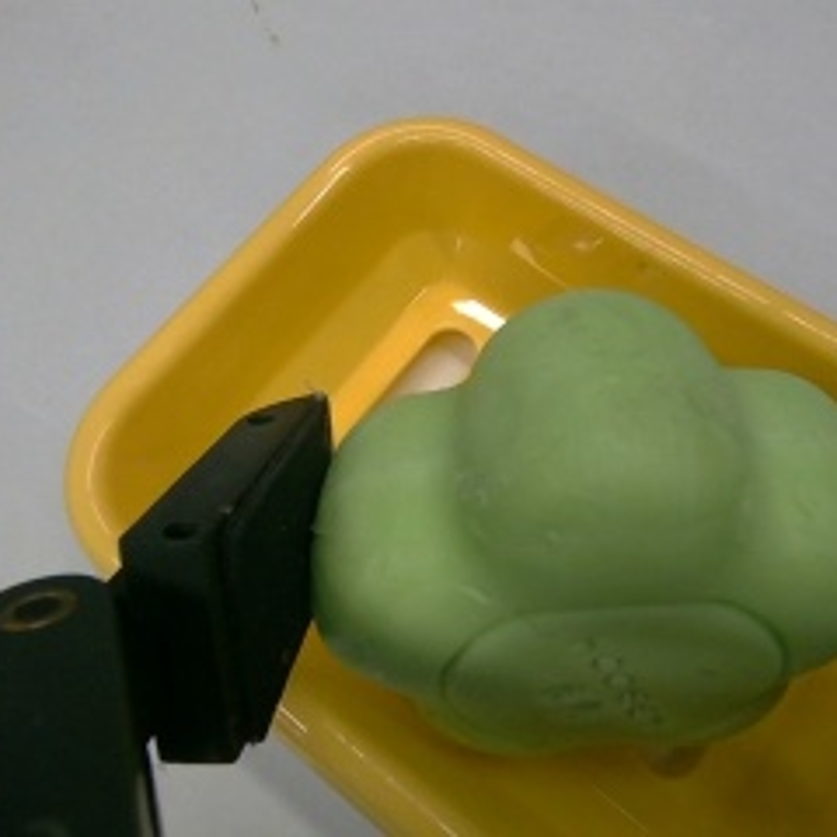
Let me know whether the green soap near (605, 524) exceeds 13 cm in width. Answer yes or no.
No
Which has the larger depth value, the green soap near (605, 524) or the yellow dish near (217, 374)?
The yellow dish
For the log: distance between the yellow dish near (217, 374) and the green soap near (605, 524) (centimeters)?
About 8.8 cm
